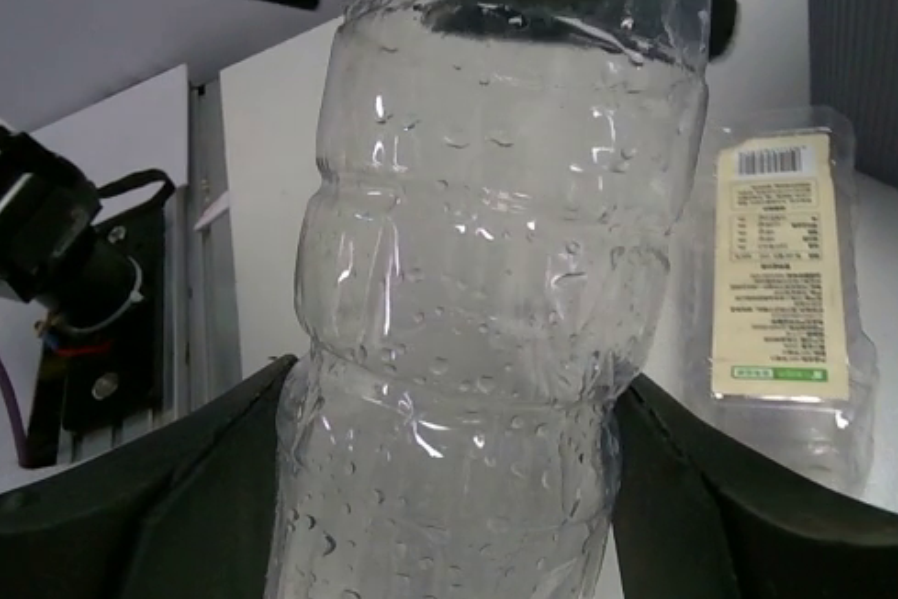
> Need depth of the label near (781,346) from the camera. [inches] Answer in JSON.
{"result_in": 11}
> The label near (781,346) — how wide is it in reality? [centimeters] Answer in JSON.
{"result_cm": 5}
